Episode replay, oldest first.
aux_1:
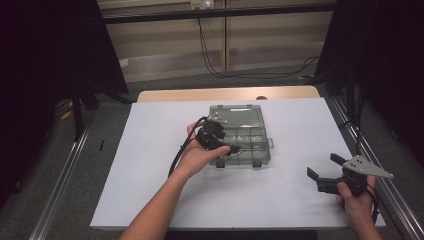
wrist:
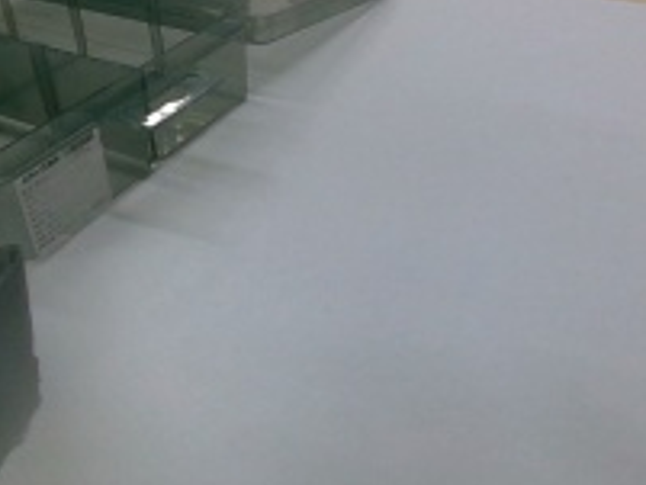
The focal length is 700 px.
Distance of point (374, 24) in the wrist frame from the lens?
36.0 centimeters.
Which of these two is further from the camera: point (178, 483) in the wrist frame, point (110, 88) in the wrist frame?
Point (110, 88) in the wrist frame.
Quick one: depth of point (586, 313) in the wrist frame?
19.7 centimeters.
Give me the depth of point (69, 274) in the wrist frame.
21.4 centimeters.
